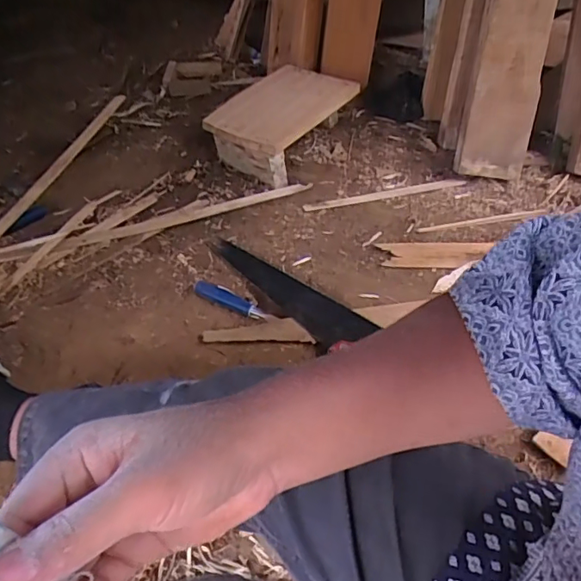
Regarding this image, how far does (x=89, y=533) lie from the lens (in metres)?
0.21

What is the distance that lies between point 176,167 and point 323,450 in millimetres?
1010

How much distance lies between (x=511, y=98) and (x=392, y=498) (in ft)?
3.12

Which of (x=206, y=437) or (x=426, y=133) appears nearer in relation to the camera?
(x=206, y=437)

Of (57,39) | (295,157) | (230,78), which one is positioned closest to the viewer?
(295,157)

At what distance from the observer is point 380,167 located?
1.17 metres

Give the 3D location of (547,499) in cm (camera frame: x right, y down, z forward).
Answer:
(23.3, 18.9, 47.2)

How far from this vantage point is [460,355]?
12.53 inches

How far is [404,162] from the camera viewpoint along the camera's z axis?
117.7 cm

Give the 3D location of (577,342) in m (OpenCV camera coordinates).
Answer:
(0.162, 0.029, 0.293)

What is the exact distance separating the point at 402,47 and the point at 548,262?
1800 millimetres

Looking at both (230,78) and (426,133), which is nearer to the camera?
(426,133)

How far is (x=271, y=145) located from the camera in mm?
1040

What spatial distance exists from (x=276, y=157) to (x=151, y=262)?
0.33 metres

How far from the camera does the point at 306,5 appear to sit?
4.033ft

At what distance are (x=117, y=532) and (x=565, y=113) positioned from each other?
1302 mm

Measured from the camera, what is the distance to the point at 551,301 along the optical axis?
1.001 feet

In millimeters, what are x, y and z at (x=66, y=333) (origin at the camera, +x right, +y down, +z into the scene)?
(-371, 71, 871)

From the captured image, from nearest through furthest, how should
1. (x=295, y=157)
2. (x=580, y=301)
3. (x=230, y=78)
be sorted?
(x=580, y=301)
(x=295, y=157)
(x=230, y=78)

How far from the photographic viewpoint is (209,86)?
1542 millimetres

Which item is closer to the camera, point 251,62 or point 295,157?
point 295,157

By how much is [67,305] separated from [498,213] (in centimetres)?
83.4

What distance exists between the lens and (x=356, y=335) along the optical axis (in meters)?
0.81
